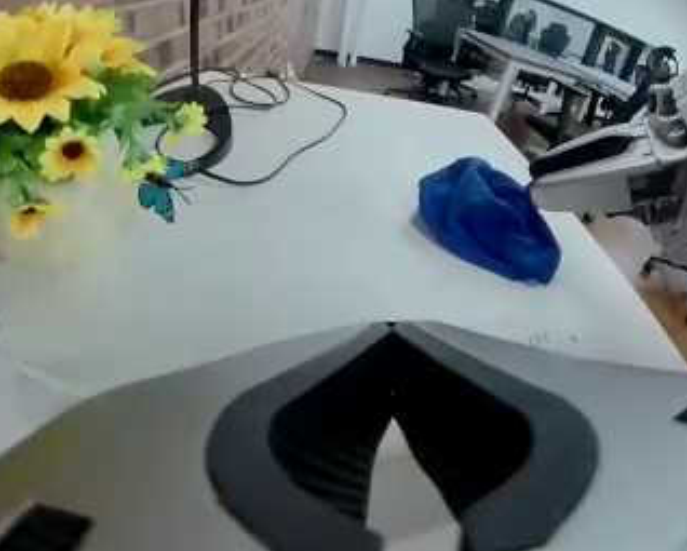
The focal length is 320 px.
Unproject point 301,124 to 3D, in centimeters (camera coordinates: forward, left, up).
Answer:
(41.2, 6.2, 20.2)

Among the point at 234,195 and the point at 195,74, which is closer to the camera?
the point at 234,195

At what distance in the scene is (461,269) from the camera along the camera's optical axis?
278 millimetres

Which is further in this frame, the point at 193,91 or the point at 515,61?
the point at 515,61

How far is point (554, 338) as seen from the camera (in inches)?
9.43

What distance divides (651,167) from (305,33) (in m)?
2.62

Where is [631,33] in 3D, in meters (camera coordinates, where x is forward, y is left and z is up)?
(2.313, -3.591, 2.679)

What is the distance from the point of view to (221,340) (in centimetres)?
20.9

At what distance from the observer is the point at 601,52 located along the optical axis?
258.8 centimetres

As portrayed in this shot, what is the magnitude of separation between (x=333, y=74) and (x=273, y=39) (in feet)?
6.24

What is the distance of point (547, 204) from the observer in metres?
0.23

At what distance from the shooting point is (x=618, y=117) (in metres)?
1.25

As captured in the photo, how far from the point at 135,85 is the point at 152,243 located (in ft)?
0.39

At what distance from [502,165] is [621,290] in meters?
0.24

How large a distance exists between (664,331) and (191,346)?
0.40 meters

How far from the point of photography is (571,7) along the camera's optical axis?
226.4cm

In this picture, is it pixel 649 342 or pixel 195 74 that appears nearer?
pixel 649 342

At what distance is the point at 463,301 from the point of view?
256mm

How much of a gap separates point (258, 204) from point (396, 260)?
0.440 ft

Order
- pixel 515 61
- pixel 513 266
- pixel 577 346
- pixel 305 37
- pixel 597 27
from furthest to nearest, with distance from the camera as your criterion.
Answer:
pixel 597 27, pixel 305 37, pixel 515 61, pixel 513 266, pixel 577 346

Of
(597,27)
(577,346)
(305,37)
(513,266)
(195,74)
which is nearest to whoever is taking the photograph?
(577,346)

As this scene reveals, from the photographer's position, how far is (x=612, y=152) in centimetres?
20.3

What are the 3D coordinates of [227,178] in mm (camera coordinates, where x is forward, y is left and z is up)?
(300, 113, 88)
